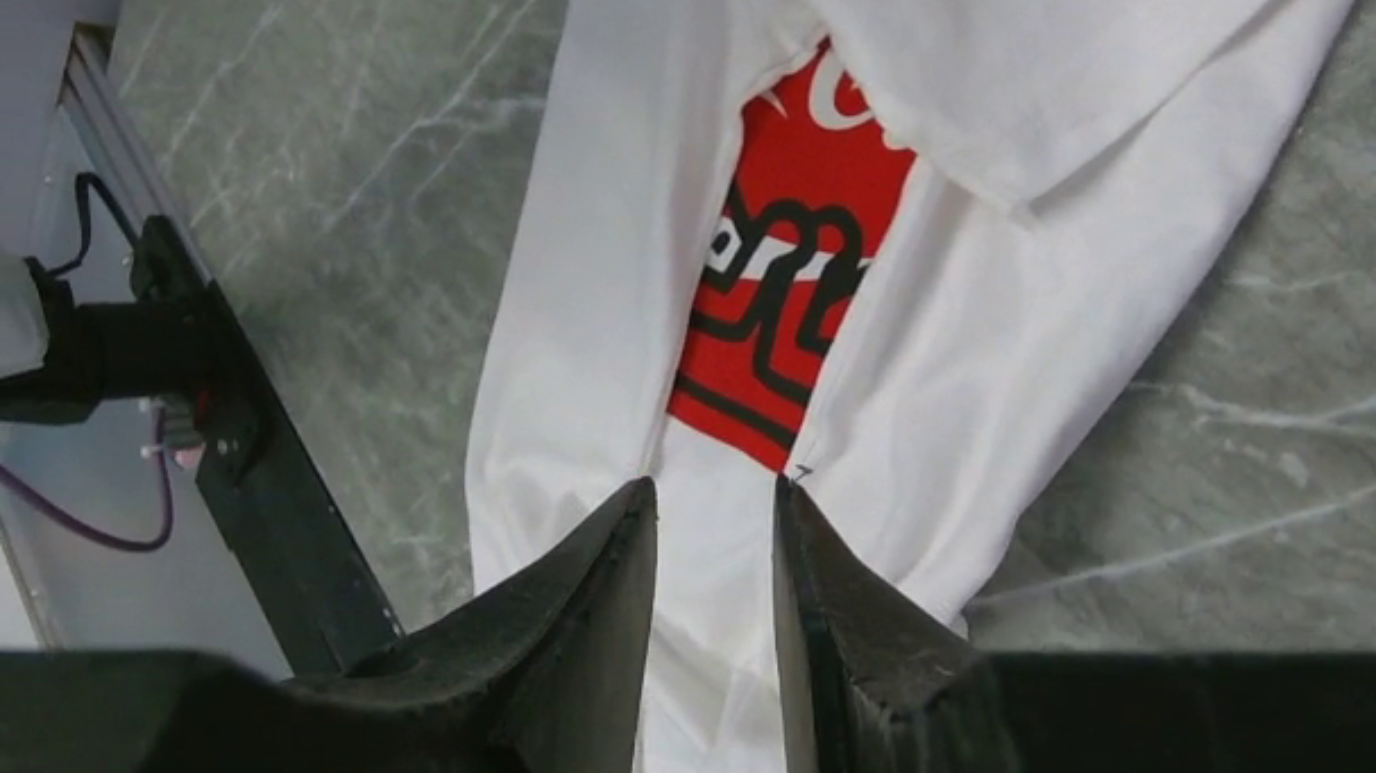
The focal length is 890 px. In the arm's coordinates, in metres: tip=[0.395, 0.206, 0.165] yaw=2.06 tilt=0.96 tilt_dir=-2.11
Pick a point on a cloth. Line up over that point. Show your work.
Cloth: pixel (1084, 39)
Going straight down, the gripper lands at: (1007, 419)
Gap right in the image ≈ 0.017 m
Gap up in the image ≈ 0.106 m
Image right, in the arm's axes = (cos(yaw), sin(yaw)) = (cos(2.06), sin(2.06)) = (-0.470, 0.883)
Image up, in the arm's axes = (-sin(yaw), cos(yaw)) = (-0.883, -0.470)
Move = gap right * image right + gap up * image up = 0.017 * (-0.470, 0.883) + 0.106 * (-0.883, -0.470) = (-0.102, -0.035) m
Goal = tip + move = (0.395, 0.206) + (-0.102, -0.035) = (0.293, 0.171) m
Distance to move = sqrt((-0.102)^2 + (-0.035)^2) = 0.108 m
Lined up before the move (within 0.02 m)? 0.108 >= 0.02, so no
